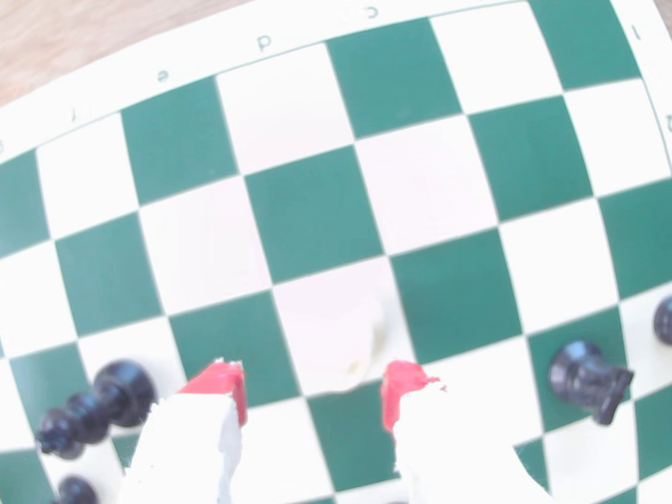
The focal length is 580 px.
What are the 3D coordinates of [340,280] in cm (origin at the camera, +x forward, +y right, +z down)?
(18.1, 0.2, 0.9)

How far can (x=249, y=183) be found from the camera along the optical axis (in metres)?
0.182

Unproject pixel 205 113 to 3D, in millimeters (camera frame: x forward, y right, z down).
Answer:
(182, -43, -46)

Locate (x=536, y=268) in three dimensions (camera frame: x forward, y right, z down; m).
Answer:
(0.178, 0.065, 0.005)

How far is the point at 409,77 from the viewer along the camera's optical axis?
7.04 inches

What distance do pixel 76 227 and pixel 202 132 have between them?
0.184 feet

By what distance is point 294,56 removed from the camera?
0.592 feet

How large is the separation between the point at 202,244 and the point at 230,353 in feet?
0.120

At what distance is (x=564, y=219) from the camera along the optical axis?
17.7 centimetres

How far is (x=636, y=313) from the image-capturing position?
0.176 m

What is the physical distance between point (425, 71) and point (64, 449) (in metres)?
0.159

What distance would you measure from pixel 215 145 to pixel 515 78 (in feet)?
0.335

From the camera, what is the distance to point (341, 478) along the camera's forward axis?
0.596 ft

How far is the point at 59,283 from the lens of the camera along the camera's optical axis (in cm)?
18.5

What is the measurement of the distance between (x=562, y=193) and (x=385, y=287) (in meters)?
0.067

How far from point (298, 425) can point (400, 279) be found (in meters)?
0.058

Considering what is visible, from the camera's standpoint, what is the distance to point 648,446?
0.176 meters

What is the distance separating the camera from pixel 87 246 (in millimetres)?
185
